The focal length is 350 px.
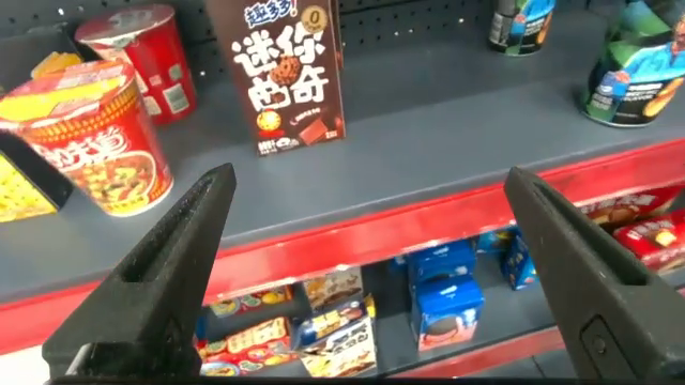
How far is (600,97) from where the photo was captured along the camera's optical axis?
31.5 cm

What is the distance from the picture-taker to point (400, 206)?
0.270 metres

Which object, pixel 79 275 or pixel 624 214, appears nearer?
pixel 79 275

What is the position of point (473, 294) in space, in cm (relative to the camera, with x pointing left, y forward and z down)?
(-20.2, 53.7, 15.2)

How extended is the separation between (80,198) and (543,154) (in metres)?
0.410

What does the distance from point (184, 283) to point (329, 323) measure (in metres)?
0.441

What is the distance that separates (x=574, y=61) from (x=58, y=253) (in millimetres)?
553

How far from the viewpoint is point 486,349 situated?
0.596 metres

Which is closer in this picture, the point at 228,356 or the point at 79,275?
the point at 79,275

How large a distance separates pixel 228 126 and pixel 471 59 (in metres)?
0.306

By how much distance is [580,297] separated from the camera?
8.5 centimetres

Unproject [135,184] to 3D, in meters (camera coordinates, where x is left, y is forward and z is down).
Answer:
(0.166, 0.279, -0.009)

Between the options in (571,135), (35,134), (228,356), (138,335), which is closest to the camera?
(138,335)

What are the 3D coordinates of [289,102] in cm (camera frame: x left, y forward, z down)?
(4.6, 30.8, -8.2)

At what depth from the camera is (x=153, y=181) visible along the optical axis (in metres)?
0.290

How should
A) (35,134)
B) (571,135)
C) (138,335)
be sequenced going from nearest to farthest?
1. (138,335)
2. (35,134)
3. (571,135)

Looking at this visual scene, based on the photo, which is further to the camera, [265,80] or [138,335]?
[265,80]

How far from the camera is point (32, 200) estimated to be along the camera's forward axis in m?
0.295

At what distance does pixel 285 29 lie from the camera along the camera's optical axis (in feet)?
0.890

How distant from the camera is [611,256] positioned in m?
0.085

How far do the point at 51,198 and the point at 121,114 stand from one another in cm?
12.4

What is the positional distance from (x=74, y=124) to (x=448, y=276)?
1.678ft

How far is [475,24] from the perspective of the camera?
0.502m
